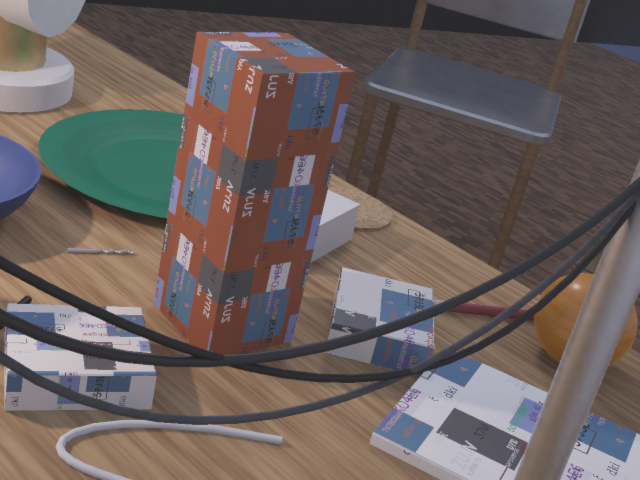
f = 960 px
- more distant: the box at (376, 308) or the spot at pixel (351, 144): spot at pixel (351, 144)
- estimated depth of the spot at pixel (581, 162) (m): 3.460
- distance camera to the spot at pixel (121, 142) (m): 0.936
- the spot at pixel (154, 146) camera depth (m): 0.945
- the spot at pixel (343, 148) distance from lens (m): 3.072
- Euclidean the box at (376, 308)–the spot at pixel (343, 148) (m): 2.388
